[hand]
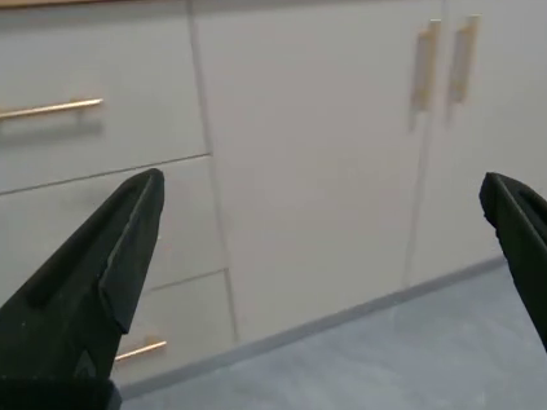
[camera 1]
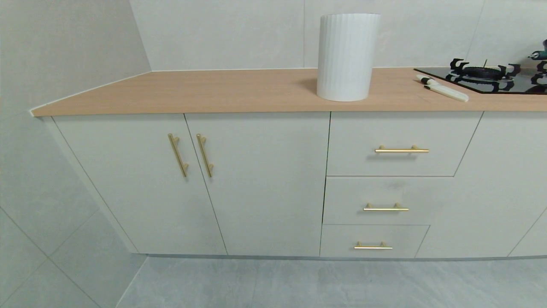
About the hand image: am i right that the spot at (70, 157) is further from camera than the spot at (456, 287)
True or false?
false
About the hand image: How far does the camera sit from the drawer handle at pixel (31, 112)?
I'd estimate 0.507 m.
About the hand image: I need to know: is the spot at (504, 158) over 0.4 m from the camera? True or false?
true
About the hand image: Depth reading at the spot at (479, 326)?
It's about 1.013 m away.
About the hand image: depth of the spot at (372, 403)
Estimated at 0.878 m.
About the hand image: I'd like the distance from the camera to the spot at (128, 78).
0.533 m from the camera.
